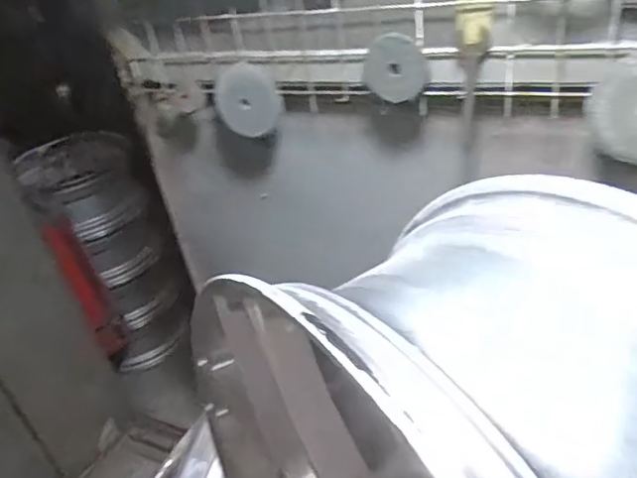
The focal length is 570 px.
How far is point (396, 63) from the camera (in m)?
0.718
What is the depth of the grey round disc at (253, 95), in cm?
83.4
